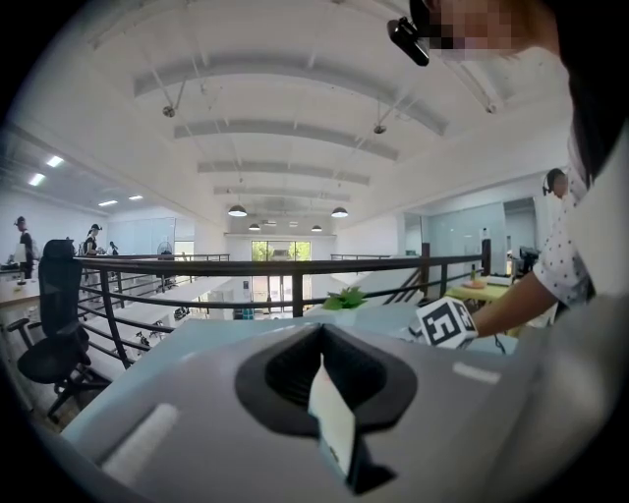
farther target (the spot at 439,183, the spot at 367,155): spot at 367,155
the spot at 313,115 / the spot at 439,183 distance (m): 3.17
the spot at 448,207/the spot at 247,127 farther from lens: spot at 448,207
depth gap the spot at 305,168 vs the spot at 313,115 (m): 2.01
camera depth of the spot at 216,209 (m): 5.37
